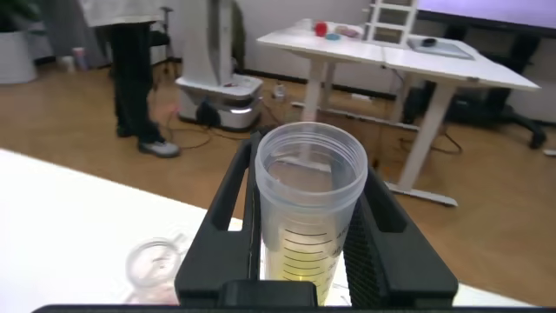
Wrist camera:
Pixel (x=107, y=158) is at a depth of 1.64 meters.
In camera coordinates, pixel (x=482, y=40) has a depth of 2.36 meters.
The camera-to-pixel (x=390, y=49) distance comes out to 1.48 meters.
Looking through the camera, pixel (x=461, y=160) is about 2.01 meters away.
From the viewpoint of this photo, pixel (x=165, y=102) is 2.39 meters away.
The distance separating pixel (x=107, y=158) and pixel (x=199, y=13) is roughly 1.03 meters.
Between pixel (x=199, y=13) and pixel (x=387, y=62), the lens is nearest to pixel (x=387, y=62).
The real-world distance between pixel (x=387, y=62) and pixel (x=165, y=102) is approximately 1.85 meters.
